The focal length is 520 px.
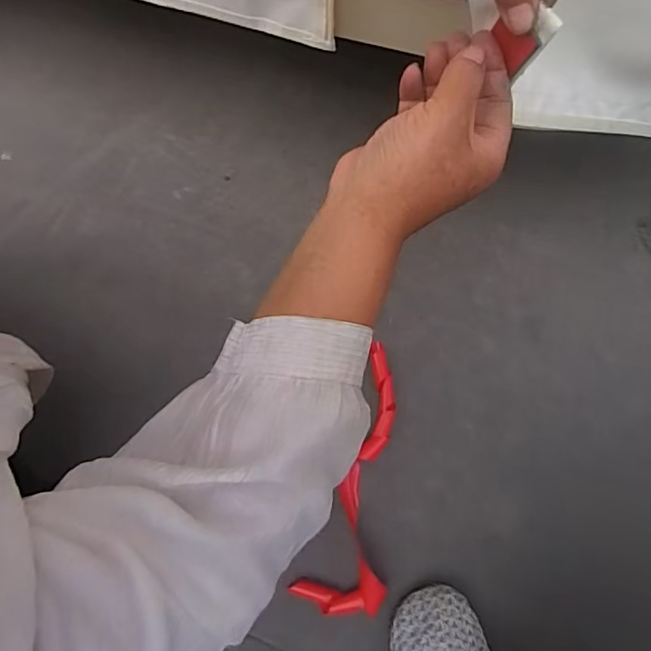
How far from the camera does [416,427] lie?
58.6 cm

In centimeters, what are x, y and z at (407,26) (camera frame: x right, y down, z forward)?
(6.8, -24.9, 42.8)

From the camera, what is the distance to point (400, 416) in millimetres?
591

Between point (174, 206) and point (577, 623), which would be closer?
point (577, 623)

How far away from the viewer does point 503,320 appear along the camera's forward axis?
610mm

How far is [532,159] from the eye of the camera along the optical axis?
70.7 centimetres

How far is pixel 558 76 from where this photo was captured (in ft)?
1.311

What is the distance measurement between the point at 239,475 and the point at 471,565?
394 mm

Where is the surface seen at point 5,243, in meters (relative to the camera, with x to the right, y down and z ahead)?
(-0.408, -0.105, 0.648)

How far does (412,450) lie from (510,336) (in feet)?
0.575

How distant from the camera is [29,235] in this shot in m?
0.655

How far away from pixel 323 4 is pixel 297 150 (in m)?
0.253

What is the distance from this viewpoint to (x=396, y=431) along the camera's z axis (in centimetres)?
58.5

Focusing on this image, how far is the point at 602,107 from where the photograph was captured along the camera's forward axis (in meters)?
0.424

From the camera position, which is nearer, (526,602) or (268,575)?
(268,575)

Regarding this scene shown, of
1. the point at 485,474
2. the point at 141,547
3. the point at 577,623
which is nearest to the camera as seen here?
the point at 141,547

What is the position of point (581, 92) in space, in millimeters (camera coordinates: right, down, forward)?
(204, -185, 413)

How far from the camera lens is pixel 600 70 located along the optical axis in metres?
0.397

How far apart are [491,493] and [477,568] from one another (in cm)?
7.6

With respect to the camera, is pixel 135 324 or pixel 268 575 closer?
pixel 268 575

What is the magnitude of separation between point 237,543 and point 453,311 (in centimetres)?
44.6

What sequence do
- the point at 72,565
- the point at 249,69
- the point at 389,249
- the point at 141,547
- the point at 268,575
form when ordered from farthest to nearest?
the point at 249,69, the point at 389,249, the point at 268,575, the point at 141,547, the point at 72,565

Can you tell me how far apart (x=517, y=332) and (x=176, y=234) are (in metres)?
0.439
